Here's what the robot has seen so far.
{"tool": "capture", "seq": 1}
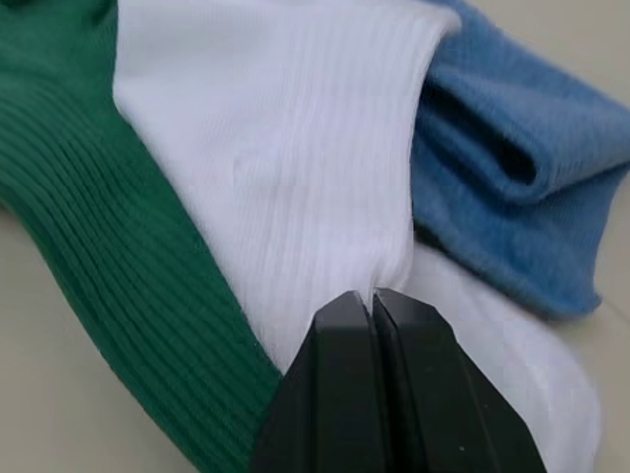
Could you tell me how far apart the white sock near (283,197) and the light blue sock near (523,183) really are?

Estimated: 0.066m.

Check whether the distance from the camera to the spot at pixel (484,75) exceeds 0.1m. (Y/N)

Y.

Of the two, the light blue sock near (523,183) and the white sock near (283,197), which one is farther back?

The light blue sock is further away.

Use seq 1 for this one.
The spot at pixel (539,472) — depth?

It's about 0.060m away.

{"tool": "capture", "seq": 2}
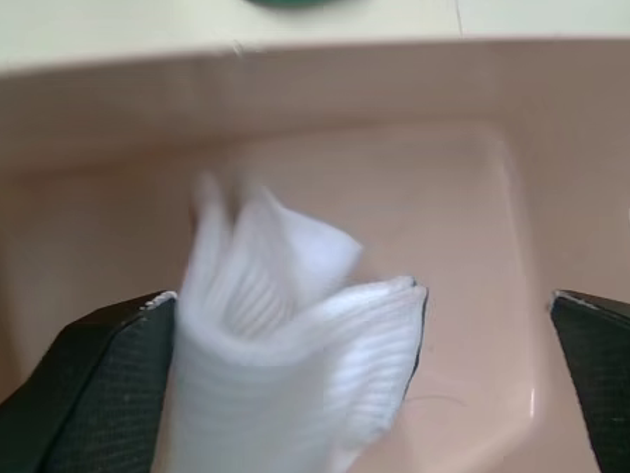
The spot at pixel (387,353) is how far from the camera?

Approximately 0.148m.

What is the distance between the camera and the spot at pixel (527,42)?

Somewhere near 0.133m.

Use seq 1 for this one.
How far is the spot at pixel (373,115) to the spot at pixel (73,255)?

roughly 0.074m

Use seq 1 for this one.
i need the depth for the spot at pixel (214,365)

0.113m.

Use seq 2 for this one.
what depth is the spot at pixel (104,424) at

Estimated at 0.067m.

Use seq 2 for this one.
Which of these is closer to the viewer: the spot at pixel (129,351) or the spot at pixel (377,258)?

The spot at pixel (129,351) is closest.

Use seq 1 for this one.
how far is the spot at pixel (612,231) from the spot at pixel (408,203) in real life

I'd say 0.094m.

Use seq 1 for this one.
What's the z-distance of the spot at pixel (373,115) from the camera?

0.132m.

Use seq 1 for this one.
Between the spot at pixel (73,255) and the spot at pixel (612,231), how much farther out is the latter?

0.059m farther.

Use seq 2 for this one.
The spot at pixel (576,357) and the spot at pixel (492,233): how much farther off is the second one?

The gap is 0.144m.

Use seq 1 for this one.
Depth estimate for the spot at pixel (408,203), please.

Roughly 0.120m.

